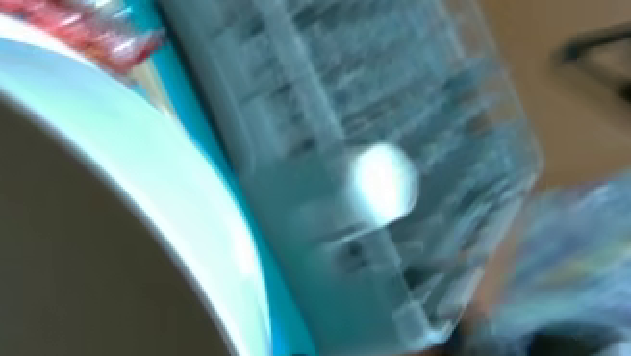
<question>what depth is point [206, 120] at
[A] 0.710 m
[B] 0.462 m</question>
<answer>B</answer>
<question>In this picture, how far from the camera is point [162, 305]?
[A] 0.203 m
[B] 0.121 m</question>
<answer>B</answer>
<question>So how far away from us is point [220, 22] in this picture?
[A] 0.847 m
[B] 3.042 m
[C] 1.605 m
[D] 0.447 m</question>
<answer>D</answer>
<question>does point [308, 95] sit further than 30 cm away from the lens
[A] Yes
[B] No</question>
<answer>A</answer>
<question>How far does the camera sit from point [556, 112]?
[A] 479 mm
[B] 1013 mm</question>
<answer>B</answer>
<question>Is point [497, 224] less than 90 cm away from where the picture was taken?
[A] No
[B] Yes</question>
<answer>B</answer>
